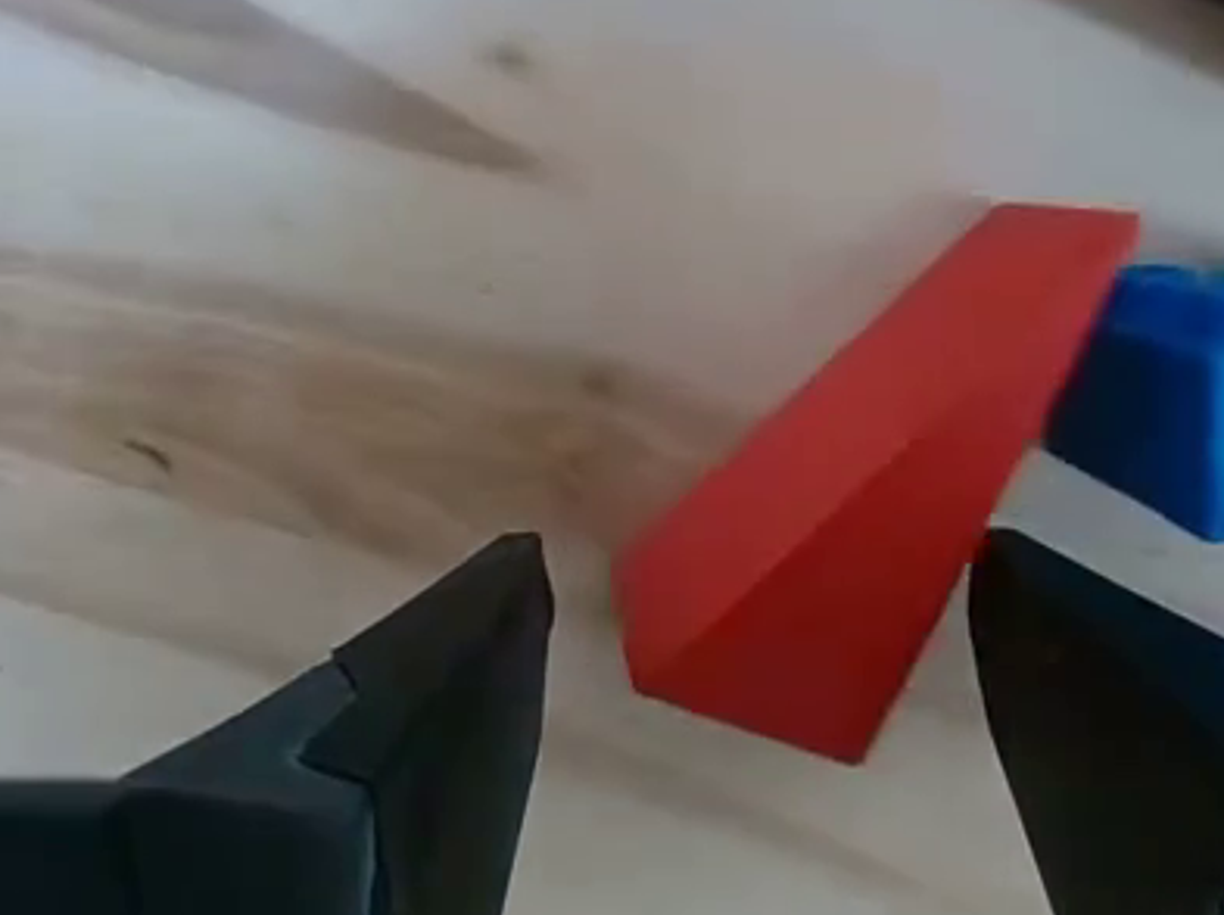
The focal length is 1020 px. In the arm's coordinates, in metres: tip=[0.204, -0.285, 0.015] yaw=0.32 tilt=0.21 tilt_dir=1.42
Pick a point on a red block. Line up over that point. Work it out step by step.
Red block: at (783, 583)
Where the gripper would land: (753, 583)
Offset right in the picture ≈ 0.000 m
Offset up in the picture ≈ 0.005 m
Picture right, in the arm's axes = (cos(yaw), sin(yaw)) = (cos(0.32), sin(0.32)) = (0.949, 0.315)
Picture up, in the arm's axes = (-sin(yaw), cos(yaw)) = (-0.315, 0.949)
Move = offset right · picture right + offset up · picture up = 0.000 · (0.949, 0.315) + 0.005 · (-0.315, 0.949) = (-0.002, 0.005) m
Target = tip + move = (0.204, -0.285) + (-0.002, 0.005) = (0.202, -0.280) m
Length of the move = √((-0.002)² + 0.005²) = 0.005 m
Lined up to begin with (within 0.02 m)? 0.005 < 0.02, so yes
